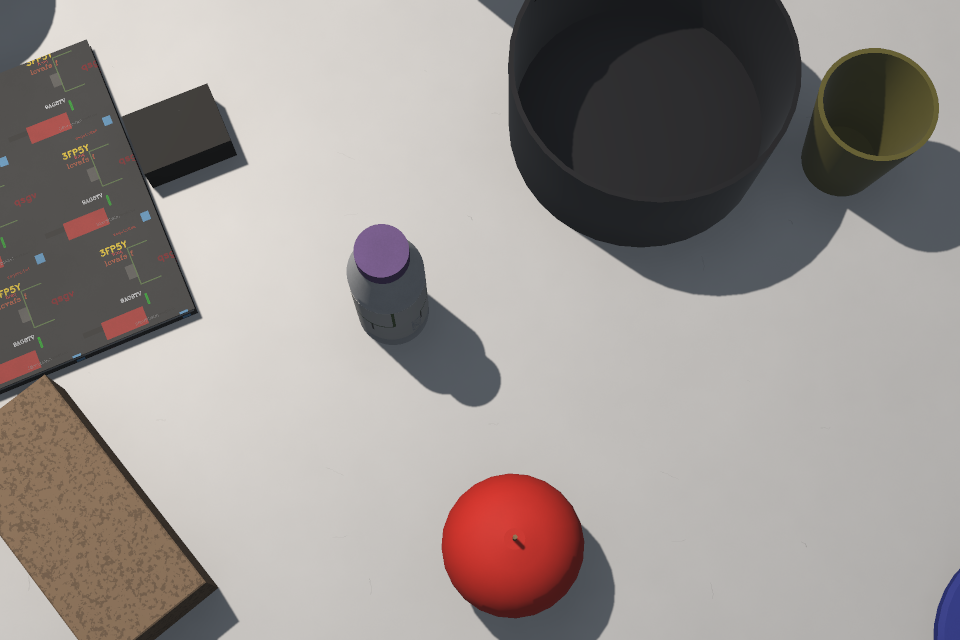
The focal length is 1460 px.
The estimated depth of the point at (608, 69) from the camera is 94.5 cm.
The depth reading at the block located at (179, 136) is 90.8 cm.
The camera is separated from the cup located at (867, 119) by 91.9 cm.
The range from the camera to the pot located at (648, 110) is 93.8 cm.
